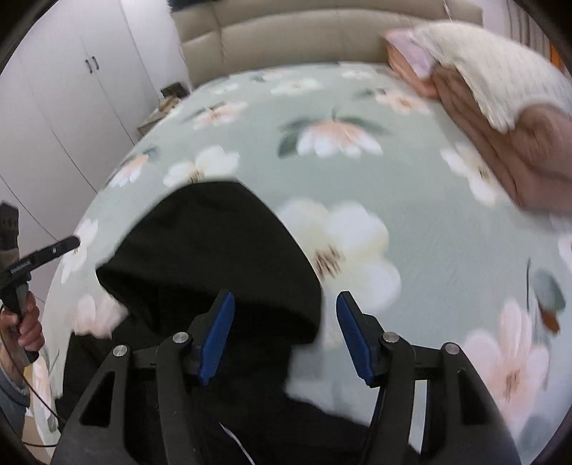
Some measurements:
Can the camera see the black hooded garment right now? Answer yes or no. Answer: Yes
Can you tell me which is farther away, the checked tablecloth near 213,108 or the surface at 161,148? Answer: I can't spot any checked tablecloth.
